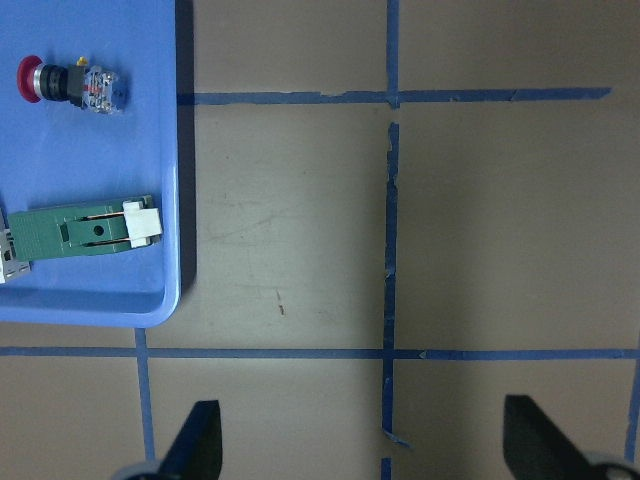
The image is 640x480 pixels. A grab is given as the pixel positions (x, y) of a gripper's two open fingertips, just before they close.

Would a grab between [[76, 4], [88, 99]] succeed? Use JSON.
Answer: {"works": false, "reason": "finger_hits_object"}

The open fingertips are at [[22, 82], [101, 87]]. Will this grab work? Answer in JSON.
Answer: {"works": false, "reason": "finger_hits_object"}

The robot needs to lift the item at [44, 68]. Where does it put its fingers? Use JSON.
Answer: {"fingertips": [[72, 118], [76, 52]]}

